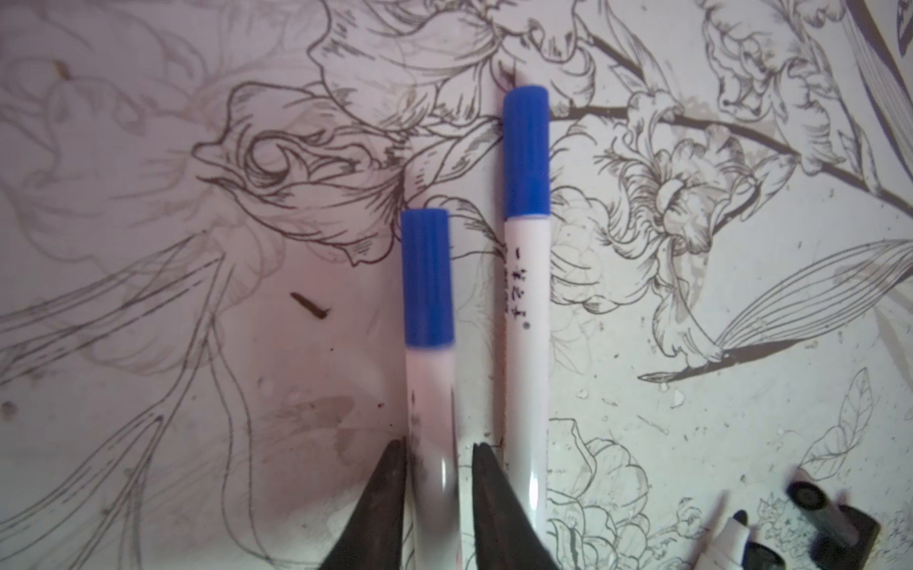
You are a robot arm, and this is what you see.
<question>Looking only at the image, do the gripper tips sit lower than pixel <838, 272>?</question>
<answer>yes</answer>
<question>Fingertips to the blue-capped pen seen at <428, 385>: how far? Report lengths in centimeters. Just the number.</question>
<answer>2.5</answer>
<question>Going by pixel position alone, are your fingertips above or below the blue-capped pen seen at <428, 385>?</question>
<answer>below</answer>
